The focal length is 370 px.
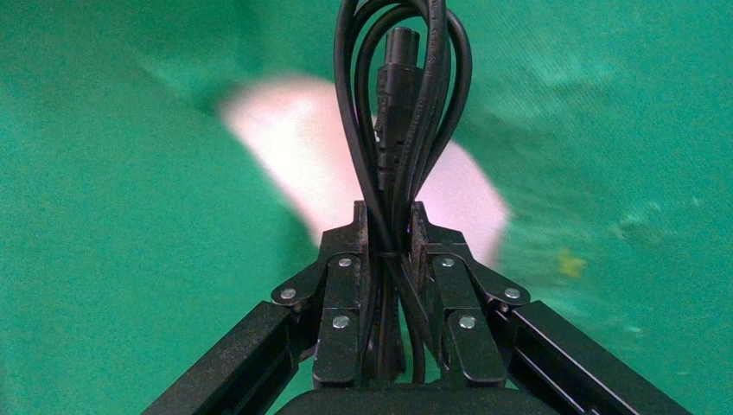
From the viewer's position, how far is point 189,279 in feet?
0.706

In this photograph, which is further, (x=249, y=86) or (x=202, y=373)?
(x=249, y=86)

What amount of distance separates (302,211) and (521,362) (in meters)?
0.134

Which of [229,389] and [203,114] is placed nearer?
[229,389]

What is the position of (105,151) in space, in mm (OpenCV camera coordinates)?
(-138, -30, 202)

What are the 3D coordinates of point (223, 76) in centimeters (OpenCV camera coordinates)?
(-7.1, -6.7, 19.1)

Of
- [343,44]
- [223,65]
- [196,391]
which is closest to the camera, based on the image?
[196,391]

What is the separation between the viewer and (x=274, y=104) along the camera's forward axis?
193 mm

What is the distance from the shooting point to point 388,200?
0.481 feet

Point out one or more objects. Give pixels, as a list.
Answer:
- looped power cord (398, 95)

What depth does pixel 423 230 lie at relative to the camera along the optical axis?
0.449ft

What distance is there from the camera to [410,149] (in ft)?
0.445

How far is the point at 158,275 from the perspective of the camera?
215mm

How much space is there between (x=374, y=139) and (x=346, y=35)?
0.129ft

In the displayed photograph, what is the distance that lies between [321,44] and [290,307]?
0.138m

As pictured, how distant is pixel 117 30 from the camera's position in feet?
0.619

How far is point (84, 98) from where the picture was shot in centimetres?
19.6

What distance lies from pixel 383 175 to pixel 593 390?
92mm
